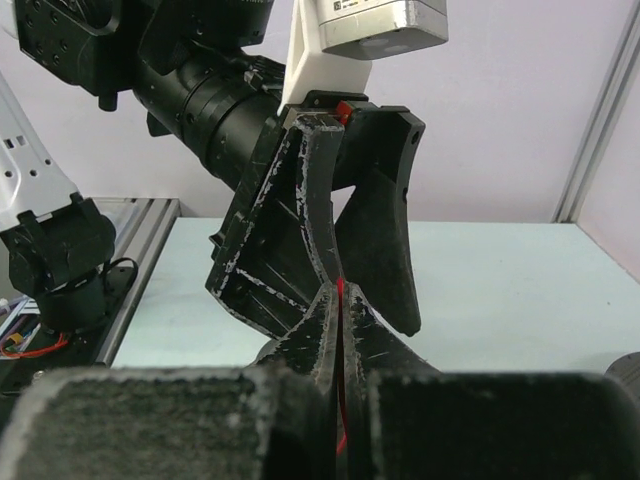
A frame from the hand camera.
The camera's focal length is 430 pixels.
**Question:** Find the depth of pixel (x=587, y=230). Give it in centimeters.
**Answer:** Its depth is about 75 cm.

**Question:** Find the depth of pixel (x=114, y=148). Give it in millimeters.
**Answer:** Somewhere near 719 mm.

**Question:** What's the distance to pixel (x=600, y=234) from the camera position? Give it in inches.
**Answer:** Looks like 28 in.

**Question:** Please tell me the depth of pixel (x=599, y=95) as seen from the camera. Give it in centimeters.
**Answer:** It's about 70 cm away.

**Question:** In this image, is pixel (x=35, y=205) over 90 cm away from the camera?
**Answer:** nope

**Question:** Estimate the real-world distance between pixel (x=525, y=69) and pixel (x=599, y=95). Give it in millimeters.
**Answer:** Just about 146 mm.

